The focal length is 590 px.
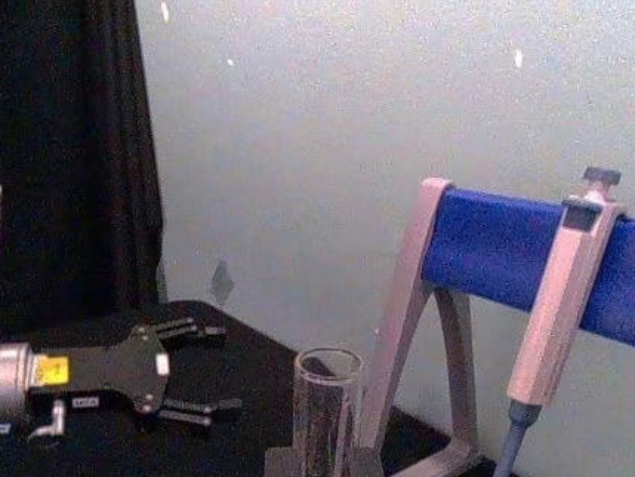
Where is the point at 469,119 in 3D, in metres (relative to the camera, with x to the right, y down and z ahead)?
(0.135, -0.105, 0.532)

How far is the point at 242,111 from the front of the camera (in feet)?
2.66

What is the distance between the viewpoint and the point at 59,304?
1037mm

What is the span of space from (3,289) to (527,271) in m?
0.90

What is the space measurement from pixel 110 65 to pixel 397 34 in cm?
59.2

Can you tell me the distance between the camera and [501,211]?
15.45 inches

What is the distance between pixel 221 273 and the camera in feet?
3.04

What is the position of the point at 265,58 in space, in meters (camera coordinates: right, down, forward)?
(-0.066, -0.226, 0.750)

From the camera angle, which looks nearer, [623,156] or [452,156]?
[623,156]

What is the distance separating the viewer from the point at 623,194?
438 mm

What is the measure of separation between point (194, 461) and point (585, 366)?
14.02 inches

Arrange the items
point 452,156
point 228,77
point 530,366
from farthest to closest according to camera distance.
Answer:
point 228,77
point 452,156
point 530,366

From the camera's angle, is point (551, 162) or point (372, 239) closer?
point (551, 162)

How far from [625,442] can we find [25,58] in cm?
97.3

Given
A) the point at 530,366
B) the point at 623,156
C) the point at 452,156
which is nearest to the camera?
the point at 530,366

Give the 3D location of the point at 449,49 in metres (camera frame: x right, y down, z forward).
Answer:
(0.117, -0.168, 0.538)

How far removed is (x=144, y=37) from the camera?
99.2 centimetres

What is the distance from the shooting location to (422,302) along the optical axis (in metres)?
0.44

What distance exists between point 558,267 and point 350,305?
1.297ft

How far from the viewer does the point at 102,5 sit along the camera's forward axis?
0.97m

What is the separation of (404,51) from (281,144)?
225 mm

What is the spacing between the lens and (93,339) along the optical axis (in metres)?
0.81

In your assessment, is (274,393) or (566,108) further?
(274,393)
